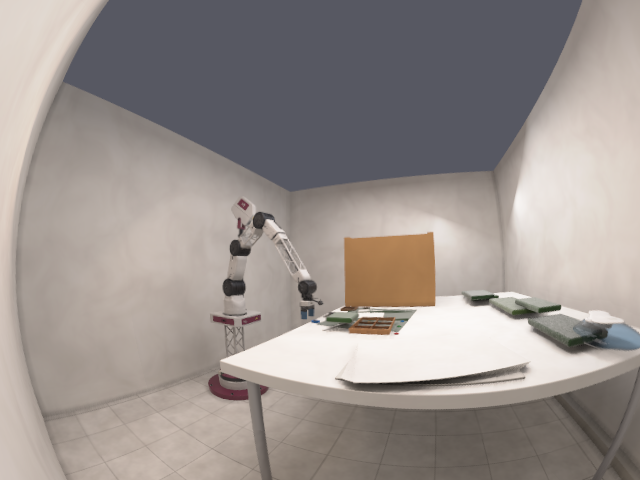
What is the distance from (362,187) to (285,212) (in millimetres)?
1267

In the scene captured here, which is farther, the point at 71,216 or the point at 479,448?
the point at 71,216

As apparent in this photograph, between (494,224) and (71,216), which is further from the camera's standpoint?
(494,224)

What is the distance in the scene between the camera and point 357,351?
0.849 metres

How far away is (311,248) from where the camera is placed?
3.803 m

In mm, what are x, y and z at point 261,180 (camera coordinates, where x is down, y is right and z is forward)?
(-828, -814, 3301)

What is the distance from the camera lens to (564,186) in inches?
45.48

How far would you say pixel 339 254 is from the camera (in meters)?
3.618

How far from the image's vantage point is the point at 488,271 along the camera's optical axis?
2.762m

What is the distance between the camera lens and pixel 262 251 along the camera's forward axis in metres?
3.255

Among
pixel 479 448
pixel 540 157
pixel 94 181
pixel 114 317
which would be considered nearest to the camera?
pixel 479 448

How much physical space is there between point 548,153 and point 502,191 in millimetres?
1379

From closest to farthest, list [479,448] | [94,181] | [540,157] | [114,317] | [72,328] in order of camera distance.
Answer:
1. [479,448]
2. [72,328]
3. [94,181]
4. [114,317]
5. [540,157]

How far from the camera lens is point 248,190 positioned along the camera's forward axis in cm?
302.8

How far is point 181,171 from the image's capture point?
204.5cm

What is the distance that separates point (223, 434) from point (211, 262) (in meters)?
1.683

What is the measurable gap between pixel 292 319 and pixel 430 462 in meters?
3.151

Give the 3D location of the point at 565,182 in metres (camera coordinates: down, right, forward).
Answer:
(-0.422, 1.802, 1.133)

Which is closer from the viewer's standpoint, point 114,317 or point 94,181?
point 94,181

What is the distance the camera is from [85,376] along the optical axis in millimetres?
983

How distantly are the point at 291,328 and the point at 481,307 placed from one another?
2972mm

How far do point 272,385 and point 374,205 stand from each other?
310.2 centimetres

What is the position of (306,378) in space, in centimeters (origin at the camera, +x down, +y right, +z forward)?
(42.7, -4.2, 67.9)
